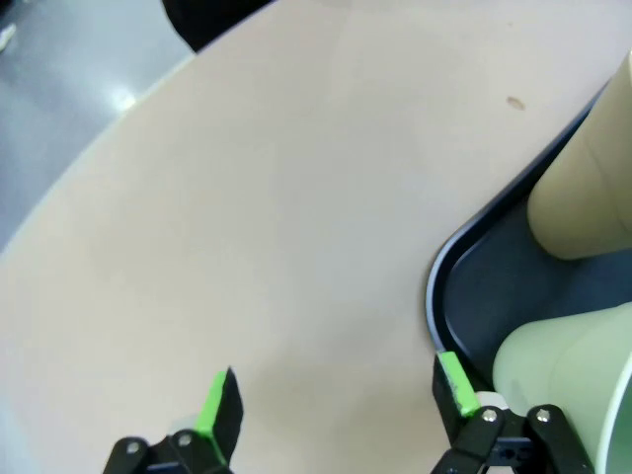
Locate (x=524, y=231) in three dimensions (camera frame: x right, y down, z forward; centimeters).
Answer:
(14.7, -0.8, 22.4)

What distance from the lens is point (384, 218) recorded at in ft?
0.808

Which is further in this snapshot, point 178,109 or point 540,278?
point 178,109

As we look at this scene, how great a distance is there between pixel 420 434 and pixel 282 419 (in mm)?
95

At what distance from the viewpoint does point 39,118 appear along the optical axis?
5.153 feet

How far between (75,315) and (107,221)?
0.310 feet

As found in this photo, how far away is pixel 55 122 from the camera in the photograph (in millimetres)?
1527

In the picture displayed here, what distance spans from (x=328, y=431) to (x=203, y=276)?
14.4cm

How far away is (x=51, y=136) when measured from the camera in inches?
59.49

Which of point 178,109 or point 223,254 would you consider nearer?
point 223,254

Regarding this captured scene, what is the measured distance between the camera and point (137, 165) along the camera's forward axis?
296 mm

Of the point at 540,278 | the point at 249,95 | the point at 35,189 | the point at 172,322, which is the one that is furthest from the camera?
the point at 35,189

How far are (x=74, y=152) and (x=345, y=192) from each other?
174.3cm

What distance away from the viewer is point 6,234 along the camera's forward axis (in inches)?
57.49

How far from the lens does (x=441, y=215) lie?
239 millimetres

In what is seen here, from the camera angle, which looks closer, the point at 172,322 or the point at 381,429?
the point at 381,429

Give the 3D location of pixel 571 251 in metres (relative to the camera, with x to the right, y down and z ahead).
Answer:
(0.162, 0.005, 0.188)

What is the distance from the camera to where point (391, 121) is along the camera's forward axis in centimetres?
26.0

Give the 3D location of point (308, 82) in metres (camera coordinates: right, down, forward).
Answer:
(-0.006, -0.133, 0.280)

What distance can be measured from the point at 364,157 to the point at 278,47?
13.9 centimetres

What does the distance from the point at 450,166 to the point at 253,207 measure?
14.9 cm

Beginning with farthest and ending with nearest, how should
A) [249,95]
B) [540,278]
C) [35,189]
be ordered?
[35,189], [249,95], [540,278]

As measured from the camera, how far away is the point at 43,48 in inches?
68.53
